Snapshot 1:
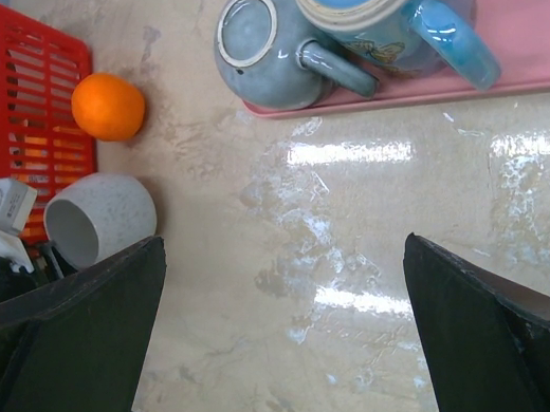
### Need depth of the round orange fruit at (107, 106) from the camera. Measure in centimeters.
43.4

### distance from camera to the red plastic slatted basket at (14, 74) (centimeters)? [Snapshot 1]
45.4

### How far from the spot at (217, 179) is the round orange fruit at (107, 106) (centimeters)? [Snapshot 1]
14.0

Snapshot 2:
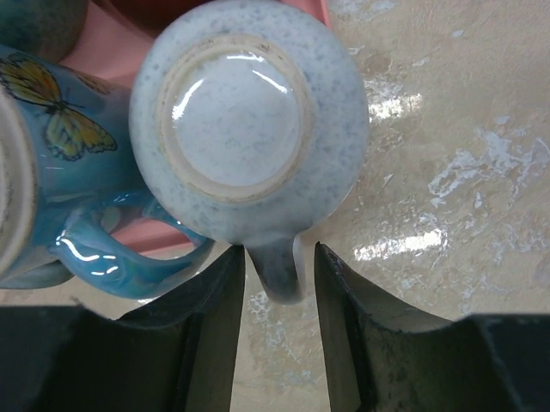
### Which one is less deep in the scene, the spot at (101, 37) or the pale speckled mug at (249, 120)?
pale speckled mug at (249, 120)

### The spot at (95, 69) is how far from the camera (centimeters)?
19.5

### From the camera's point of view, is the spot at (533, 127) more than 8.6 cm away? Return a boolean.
True

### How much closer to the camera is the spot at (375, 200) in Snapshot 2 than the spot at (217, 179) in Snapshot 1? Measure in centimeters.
22.8

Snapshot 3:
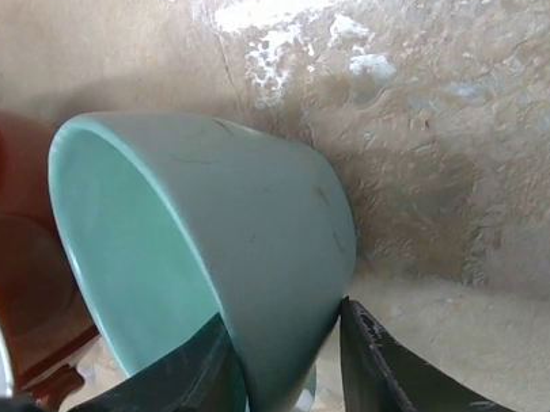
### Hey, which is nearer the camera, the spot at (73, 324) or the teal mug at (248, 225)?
teal mug at (248, 225)

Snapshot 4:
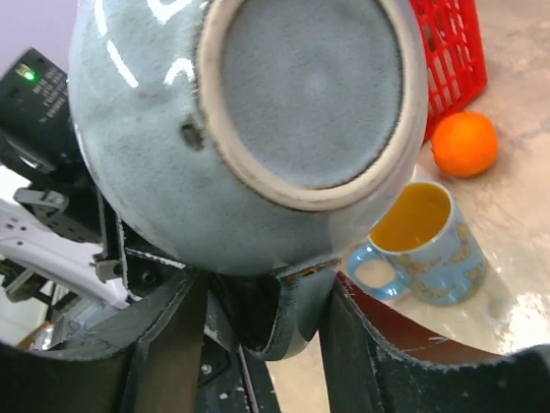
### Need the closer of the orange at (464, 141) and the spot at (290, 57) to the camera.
spot at (290, 57)

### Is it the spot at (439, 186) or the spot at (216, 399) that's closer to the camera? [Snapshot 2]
spot at (216, 399)

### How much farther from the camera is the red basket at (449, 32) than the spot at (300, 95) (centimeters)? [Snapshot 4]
40.2

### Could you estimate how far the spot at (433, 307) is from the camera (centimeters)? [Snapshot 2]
21.0

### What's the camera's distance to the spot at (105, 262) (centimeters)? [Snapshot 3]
15.6

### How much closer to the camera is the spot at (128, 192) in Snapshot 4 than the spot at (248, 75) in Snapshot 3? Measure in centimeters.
7.8

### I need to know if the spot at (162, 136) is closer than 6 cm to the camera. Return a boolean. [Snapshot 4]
False

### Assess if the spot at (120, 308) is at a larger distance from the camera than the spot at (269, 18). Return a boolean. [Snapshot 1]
False

